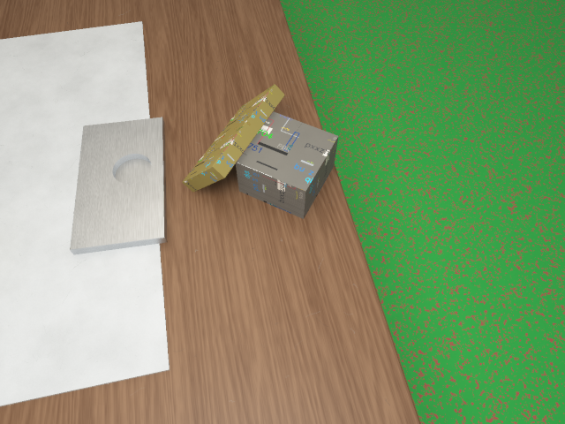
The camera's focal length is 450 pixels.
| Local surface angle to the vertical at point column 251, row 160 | 90 degrees |
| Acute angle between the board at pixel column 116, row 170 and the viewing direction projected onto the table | 9 degrees |
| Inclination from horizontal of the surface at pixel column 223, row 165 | 41 degrees |
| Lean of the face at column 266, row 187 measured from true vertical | 0 degrees |
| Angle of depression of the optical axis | 58 degrees |
